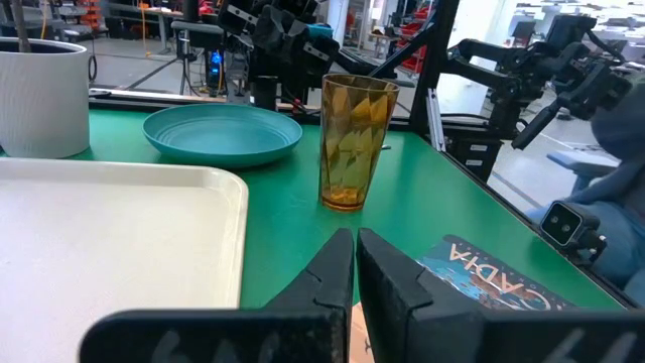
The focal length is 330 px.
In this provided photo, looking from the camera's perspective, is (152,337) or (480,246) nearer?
(152,337)

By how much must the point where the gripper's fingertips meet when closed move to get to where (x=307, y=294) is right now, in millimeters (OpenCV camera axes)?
(-13, 2, -47)

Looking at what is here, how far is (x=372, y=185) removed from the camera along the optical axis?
0.519 metres

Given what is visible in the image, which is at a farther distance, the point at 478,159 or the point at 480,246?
the point at 478,159

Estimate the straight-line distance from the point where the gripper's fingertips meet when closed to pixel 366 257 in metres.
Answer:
0.023

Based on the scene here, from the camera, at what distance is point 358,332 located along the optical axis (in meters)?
0.255

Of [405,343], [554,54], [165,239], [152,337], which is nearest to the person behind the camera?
[152,337]

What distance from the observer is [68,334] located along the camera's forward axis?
232 mm

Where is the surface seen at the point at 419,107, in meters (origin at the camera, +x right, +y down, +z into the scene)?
(0.230, -0.188, 0.795)

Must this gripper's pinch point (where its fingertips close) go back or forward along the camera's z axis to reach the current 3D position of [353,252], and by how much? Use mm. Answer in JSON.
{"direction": "back", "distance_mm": 25}

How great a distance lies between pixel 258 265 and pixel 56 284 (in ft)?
0.547

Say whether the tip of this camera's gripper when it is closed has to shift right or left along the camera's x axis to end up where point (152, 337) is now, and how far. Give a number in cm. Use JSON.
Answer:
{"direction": "left", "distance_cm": 2.9}

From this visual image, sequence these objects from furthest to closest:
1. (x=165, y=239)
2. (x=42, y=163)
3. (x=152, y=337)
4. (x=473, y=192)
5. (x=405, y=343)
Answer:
(x=473, y=192) > (x=42, y=163) > (x=165, y=239) > (x=405, y=343) > (x=152, y=337)

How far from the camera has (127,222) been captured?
356 mm

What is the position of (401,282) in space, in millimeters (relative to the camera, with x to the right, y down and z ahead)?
(16, 20, 67)

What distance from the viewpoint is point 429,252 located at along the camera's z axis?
0.358 m

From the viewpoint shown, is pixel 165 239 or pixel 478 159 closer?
pixel 165 239

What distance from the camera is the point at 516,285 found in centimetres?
33.0

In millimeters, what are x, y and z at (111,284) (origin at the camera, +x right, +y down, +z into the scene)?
(-183, 86, 276)

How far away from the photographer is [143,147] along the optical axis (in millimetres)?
531

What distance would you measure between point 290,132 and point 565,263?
0.460 metres

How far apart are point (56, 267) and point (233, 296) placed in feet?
0.544

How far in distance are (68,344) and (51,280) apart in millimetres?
74

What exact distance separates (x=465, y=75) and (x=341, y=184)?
59.9 centimetres

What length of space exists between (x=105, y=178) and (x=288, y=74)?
0.399m

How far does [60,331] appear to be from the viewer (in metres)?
0.234

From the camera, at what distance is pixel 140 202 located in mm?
393
